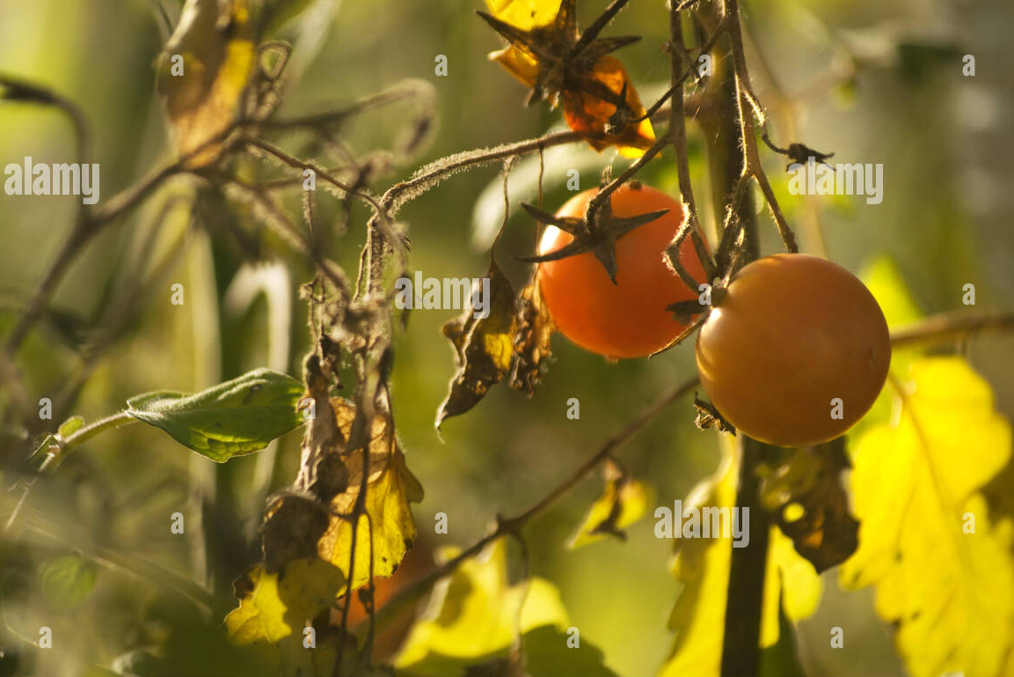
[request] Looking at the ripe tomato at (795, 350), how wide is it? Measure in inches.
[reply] Somewhere near 1.2 in.
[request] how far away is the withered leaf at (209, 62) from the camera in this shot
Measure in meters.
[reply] 0.287 m.
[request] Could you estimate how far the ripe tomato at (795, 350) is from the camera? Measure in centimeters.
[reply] Somewhere near 22.7 cm.
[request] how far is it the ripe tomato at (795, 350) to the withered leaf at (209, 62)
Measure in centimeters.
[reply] ~12.9 cm
